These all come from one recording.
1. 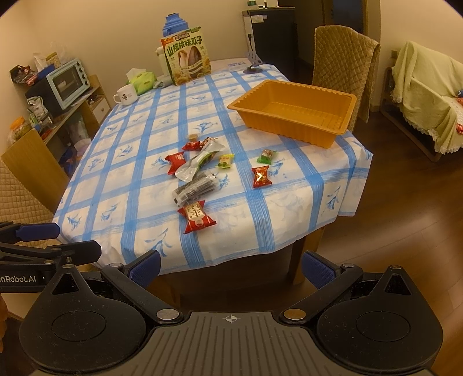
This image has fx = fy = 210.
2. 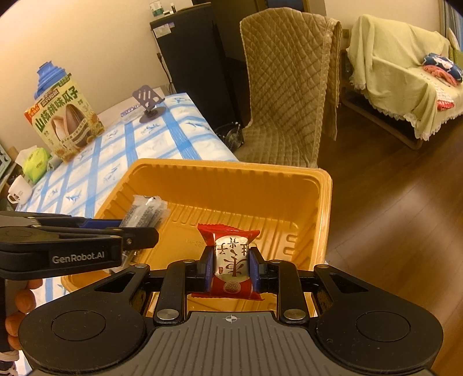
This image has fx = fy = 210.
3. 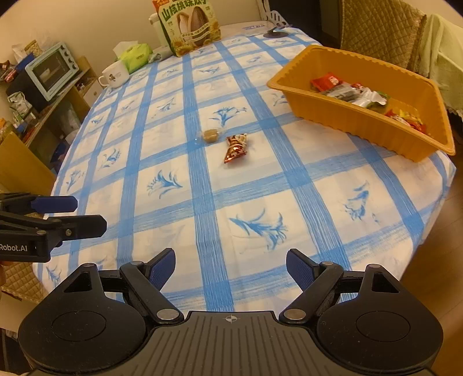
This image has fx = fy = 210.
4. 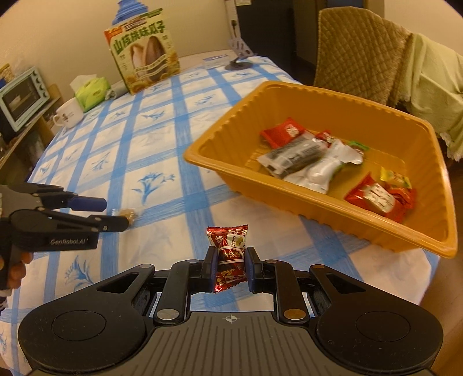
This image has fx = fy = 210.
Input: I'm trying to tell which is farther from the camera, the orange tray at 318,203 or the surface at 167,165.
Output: the surface at 167,165
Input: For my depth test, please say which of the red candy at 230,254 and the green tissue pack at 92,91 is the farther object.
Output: the green tissue pack
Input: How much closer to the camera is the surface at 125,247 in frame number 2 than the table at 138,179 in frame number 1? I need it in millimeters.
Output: 323 millimeters
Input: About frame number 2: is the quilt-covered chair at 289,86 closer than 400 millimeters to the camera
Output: no
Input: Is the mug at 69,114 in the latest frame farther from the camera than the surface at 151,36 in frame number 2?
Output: no
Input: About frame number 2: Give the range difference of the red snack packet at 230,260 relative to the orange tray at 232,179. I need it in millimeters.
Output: -118 millimeters
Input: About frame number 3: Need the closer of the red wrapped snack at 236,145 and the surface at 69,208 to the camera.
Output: the surface at 69,208
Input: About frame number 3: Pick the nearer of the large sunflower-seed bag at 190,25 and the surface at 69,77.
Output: the large sunflower-seed bag at 190,25
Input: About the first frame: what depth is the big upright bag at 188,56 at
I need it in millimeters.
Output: 795 millimeters
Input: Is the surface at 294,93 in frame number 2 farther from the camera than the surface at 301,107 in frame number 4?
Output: yes
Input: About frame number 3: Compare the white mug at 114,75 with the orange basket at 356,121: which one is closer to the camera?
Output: the orange basket
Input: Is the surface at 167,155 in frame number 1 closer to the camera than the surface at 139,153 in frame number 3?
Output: no
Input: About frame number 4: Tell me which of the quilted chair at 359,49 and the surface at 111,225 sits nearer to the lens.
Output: the surface at 111,225
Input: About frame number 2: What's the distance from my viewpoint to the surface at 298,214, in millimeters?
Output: 241 millimeters
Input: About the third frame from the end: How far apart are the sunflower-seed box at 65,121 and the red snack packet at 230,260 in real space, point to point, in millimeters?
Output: 697 millimeters
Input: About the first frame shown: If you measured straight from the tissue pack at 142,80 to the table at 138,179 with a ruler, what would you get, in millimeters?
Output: 731 millimeters
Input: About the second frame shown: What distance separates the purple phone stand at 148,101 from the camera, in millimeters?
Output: 528 millimeters
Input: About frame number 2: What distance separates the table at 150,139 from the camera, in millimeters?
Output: 478 millimeters
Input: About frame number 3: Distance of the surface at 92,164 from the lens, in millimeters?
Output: 394 millimeters
